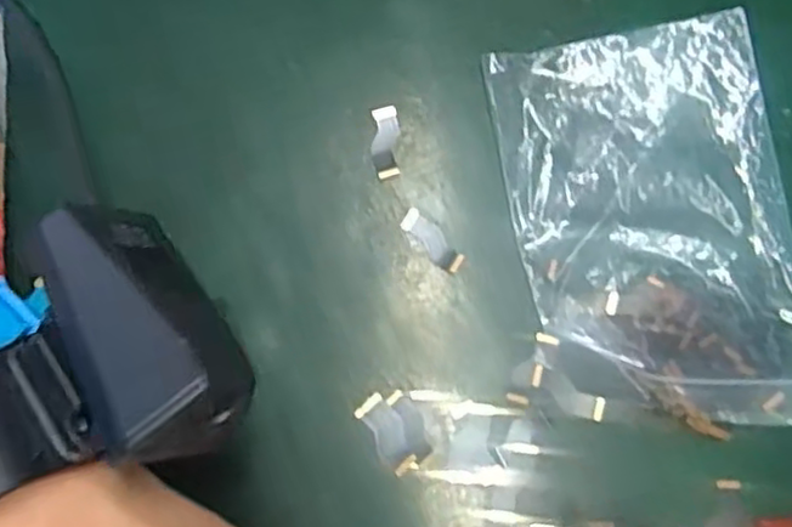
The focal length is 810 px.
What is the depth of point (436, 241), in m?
0.29
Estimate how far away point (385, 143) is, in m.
0.30
